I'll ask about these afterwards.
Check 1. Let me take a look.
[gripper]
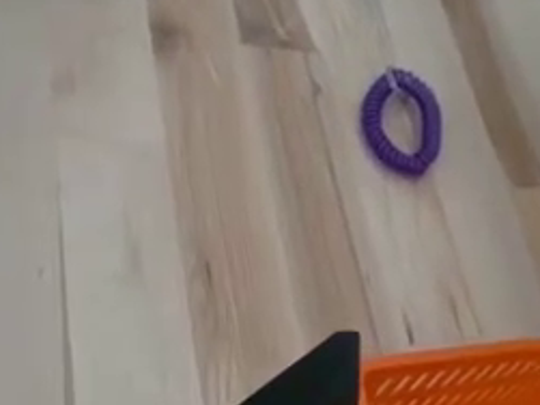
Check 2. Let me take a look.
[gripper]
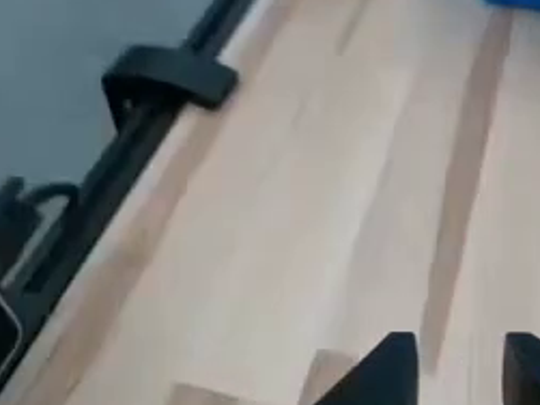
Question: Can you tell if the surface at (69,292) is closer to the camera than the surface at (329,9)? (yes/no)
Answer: Yes

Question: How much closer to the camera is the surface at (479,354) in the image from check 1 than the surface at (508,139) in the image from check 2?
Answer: 3.1 in

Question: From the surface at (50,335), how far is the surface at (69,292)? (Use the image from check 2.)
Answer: Roughly 0.7 in

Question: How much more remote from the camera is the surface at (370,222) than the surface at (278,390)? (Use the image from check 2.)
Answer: Roughly 1.9 in

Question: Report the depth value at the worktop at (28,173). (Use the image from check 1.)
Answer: Roughly 11.7 in

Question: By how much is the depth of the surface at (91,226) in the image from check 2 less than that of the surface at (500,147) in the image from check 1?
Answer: 3.2 in

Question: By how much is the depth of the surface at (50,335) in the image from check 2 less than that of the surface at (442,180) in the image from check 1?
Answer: 3.5 in

